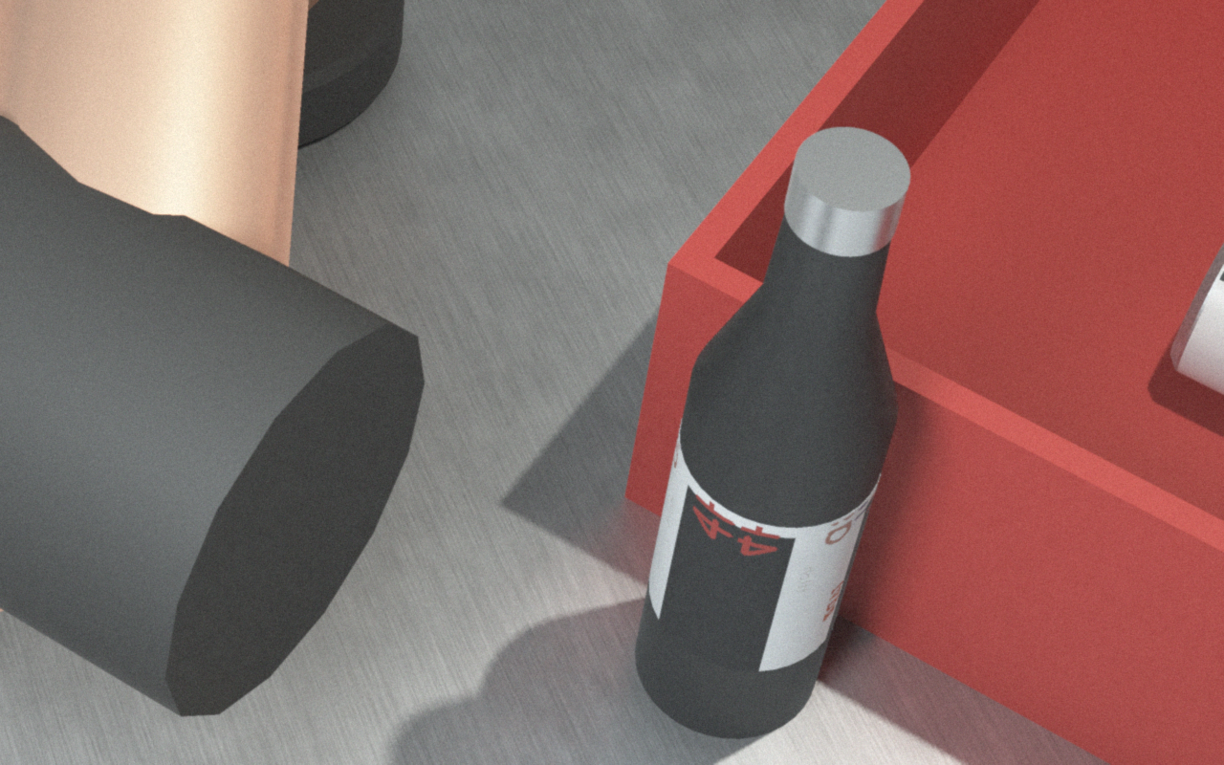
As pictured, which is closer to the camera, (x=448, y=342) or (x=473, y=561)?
(x=473, y=561)

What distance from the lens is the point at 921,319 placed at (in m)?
0.93

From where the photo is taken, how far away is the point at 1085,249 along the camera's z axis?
96.5 centimetres

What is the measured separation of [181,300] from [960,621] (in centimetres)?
33.0

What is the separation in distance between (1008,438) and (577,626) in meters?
0.17

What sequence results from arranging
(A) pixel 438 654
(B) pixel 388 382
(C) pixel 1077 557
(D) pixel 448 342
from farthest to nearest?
(D) pixel 448 342 → (A) pixel 438 654 → (C) pixel 1077 557 → (B) pixel 388 382

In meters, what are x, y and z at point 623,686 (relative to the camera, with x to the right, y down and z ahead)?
(0.004, 0.098, 0.823)

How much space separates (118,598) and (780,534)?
0.733ft

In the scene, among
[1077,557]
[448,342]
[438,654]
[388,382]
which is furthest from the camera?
[448,342]

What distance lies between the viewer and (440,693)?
81.4 cm

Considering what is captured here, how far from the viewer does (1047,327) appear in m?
0.94

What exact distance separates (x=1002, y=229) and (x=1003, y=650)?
0.21 meters

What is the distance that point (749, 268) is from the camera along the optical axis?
82.9 centimetres

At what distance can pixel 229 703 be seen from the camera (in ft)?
2.04

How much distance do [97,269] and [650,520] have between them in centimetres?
32.0

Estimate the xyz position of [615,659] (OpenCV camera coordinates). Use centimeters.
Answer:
(0.1, 9.0, 83.0)

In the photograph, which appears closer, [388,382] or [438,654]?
[388,382]

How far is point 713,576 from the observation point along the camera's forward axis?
0.75m

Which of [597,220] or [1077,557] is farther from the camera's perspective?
[597,220]

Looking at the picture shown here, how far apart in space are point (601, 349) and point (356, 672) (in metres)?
0.16

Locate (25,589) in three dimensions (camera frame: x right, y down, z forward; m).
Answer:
(-0.135, 0.047, 0.586)

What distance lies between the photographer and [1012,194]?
3.211 feet

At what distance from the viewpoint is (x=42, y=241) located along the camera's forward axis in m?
0.59
